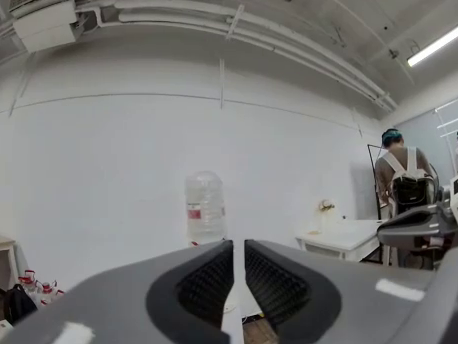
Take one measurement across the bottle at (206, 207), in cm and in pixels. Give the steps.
Real size ≈ 24.0 cm
Endpoints: (187, 209), (224, 206)
Apparent size = √((224 − 187)² + (209 − 206)²) = 37 px
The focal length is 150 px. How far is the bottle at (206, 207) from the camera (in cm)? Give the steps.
Distance = focal length × real size ÷ apparent size = 150 × 24.0 ÷ 37 = 97.3 cm
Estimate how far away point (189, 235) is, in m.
0.912
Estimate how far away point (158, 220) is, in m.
0.998
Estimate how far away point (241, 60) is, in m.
1.643
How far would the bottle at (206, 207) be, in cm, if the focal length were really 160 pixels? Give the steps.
Distance = focal length × real size ÷ apparent size = 160 × 24.0 ÷ 37 = 103.8 cm
